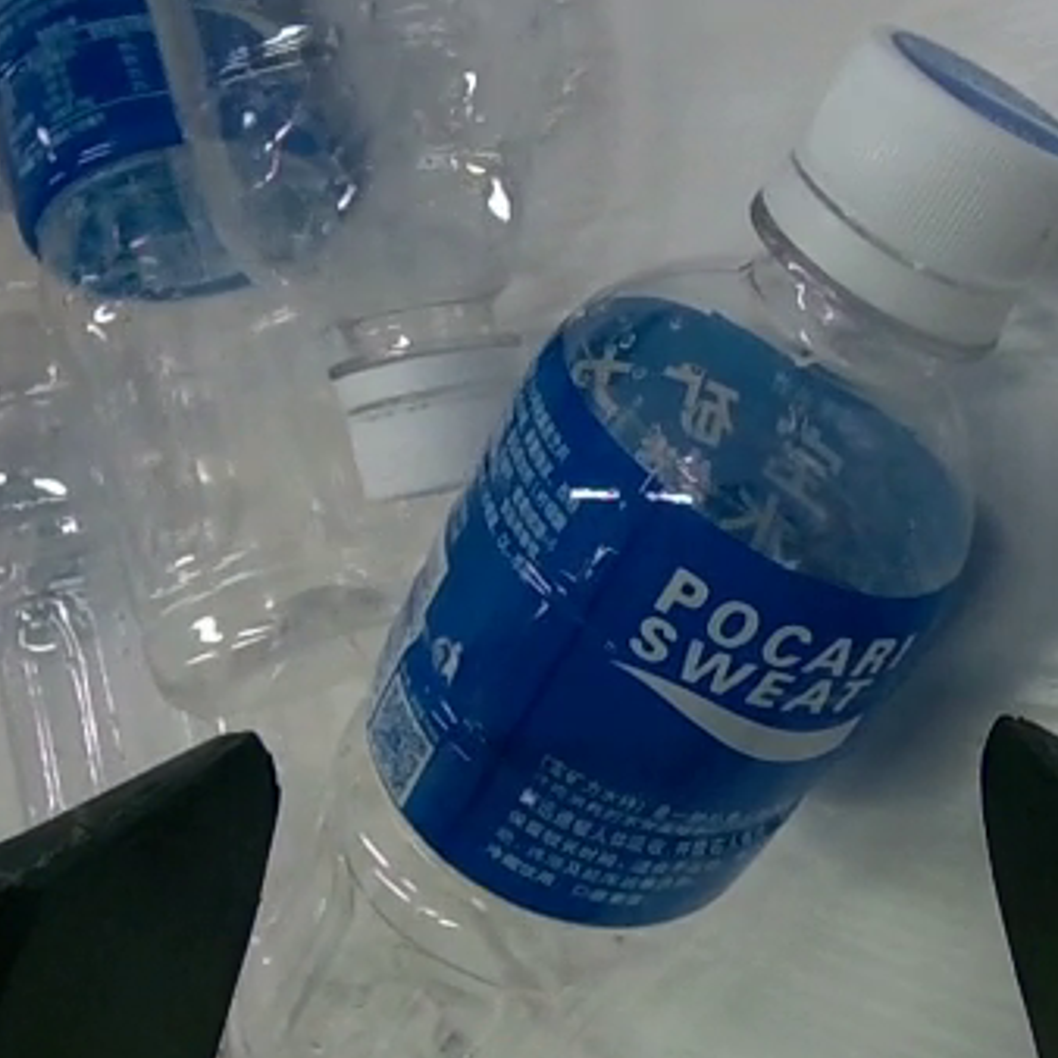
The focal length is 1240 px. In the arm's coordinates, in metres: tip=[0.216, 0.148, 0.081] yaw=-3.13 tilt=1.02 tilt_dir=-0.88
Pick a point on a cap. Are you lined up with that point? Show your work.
Cap: at (931, 186)
Going straight down, the gripper lands at: (626, 754)
Offset right in the image ~ 0.029 m
Offset up in the image ~ 0.064 m
Image right, in the arm's axes = (cos(yaw), sin(yaw)) = (cos(-3.13), sin(-3.13)) = (-1.000, -0.012)
Image up, in the arm's axes = (-sin(yaw), cos(yaw)) = (0.012, -1.000)
Move = offset right * image right + offset up * image up = 0.029 * (-1.000, -0.012) + 0.064 * (0.012, -1.000) = (-0.028, -0.064) m
New position = tip + move = (0.216, 0.148) + (-0.028, -0.064) = (0.188, 0.084) m
Distance to move = sqrt((-0.028)**2 + (-0.064)**2) = 0.070 m
Lined up (within 0.02 m)? 0.070 >= 0.02, so no
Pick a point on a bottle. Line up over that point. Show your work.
Bottle: at (702, 552)
Going straight down, the gripper lands at: (626, 754)
Offset right in the image ~ 0.013 m
Offset up in the image ~ 0.025 m
Image right, in the arm's axes = (cos(yaw), sin(yaw)) = (cos(-3.13), sin(-3.13)) = (-1.000, -0.012)
Image up, in the arm's axes = (-sin(yaw), cos(yaw)) = (0.012, -1.000)
Move = offset right * image right + offset up * image up = 0.013 * (-1.000, -0.012) + 0.025 * (0.012, -1.000) = (-0.013, -0.025) m
New position = tip + move = (0.216, 0.148) + (-0.013, -0.025) = (0.203, 0.123) m
Distance to move = sqrt((-0.013)**2 + (-0.025)**2) = 0.028 m
Lined up to begin with (within 0.02 m)? 0.028 >= 0.02, so no
